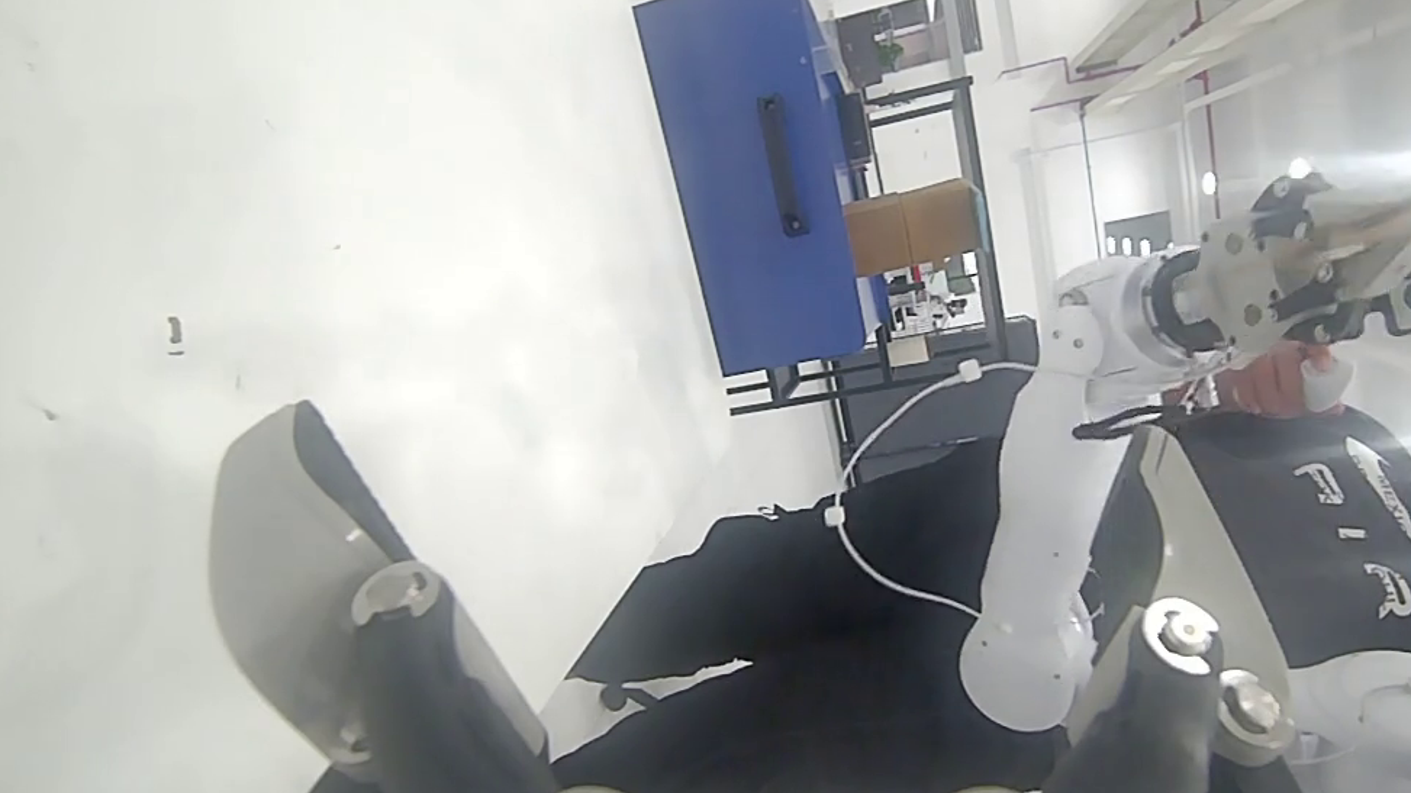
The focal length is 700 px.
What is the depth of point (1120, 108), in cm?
730.4
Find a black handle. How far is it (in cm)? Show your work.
Location: (764, 103)
Endpoints: (766, 96), (797, 237)
Size in pixels = √((797 − 766)² + (237 − 96)²) = 144 px
Real size ≈ 14.2 cm
Depth = focal length × real size / size in pixels = 700 × 14.2 / 144 = 69.0 cm
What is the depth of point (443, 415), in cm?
30.5
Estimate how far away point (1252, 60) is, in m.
6.44
